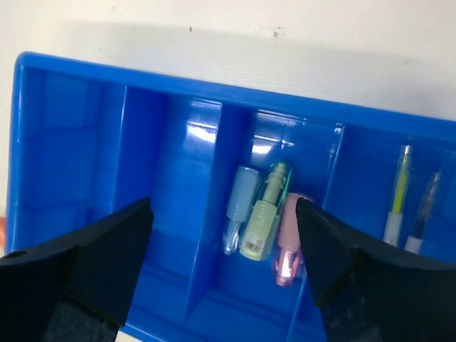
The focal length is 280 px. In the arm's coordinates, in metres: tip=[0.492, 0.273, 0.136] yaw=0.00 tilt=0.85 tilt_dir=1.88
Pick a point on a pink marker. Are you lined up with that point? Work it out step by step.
Pink marker: pixel (288, 258)
Spot straight below the gripper: (265, 183)
Gap right in the image ~ 0.021 m
Gap up in the image ~ -0.063 m
Image right, in the arm's axes = (cos(yaw), sin(yaw)) = (cos(0.00), sin(0.00)) = (1.000, 0.000)
Image up, in the arm's axes = (-sin(yaw), cos(yaw)) = (0.000, 1.000)
Move = gap right * image right + gap up * image up = 0.021 * (1.000, 0.000) + (-0.063) * (0.000, 1.000) = (0.021, -0.063) m
New position = tip + move = (0.492, 0.273) + (0.021, -0.063) = (0.513, 0.210) m
Distance to move = sqrt(0.021**2 + (-0.063)**2) = 0.066 m
Lined up (within 0.02 m)? 0.066 >= 0.02, so no
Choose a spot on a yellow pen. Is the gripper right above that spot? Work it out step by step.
Yellow pen: pixel (402, 172)
Spot straight below the gripper: (265, 183)
Gap right in the image ~ 0.105 m
Gap up in the image ~ 0.012 m
Image right, in the arm's axes = (cos(yaw), sin(yaw)) = (cos(0.00), sin(0.00)) = (1.000, 0.000)
Image up, in the arm's axes = (-sin(yaw), cos(yaw)) = (0.000, 1.000)
Move = gap right * image right + gap up * image up = 0.105 * (1.000, 0.000) + 0.012 * (0.000, 1.000) = (0.105, 0.012) m
New position = tip + move = (0.492, 0.273) + (0.105, 0.012) = (0.597, 0.285) m
Distance to move = sqrt(0.105**2 + 0.012**2) = 0.106 m
Lined up (within 0.02 m)? 0.106 >= 0.02, so no
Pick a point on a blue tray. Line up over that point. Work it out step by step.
Blue tray: pixel (107, 137)
Spot straight below the gripper: (265, 183)
Gap right in the image ~ -0.173 m
Gap up in the image ~ 0.041 m
Image right, in the arm's axes = (cos(yaw), sin(yaw)) = (cos(0.00), sin(0.00)) = (1.000, 0.000)
Image up, in the arm's axes = (-sin(yaw), cos(yaw)) = (0.000, 1.000)
Move = gap right * image right + gap up * image up = -0.173 * (1.000, 0.000) + 0.041 * (0.000, 1.000) = (-0.173, 0.041) m
New position = tip + move = (0.492, 0.273) + (-0.173, 0.041) = (0.319, 0.314) m
Distance to move = sqrt((-0.173)**2 + 0.041**2) = 0.178 m
Lined up before moving (within 0.02 m)? 0.178 >= 0.02, so no
